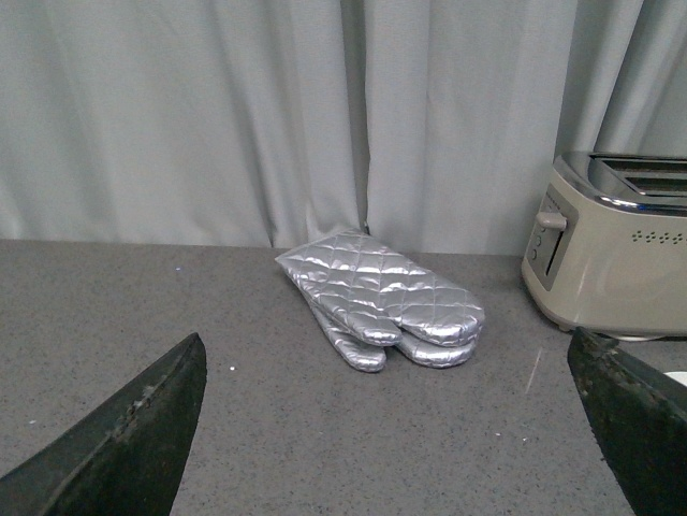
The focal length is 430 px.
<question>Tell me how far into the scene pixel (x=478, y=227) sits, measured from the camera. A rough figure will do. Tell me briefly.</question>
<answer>About 670 mm.</answer>
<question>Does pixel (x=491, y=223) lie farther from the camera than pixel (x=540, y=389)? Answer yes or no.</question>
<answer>yes</answer>
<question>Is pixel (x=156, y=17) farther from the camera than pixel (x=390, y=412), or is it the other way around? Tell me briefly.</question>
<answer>The more distant is pixel (x=156, y=17).</answer>
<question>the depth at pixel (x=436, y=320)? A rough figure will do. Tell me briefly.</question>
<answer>479 mm from the camera.</answer>
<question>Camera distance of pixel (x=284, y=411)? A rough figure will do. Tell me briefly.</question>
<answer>The depth is 424 mm.</answer>
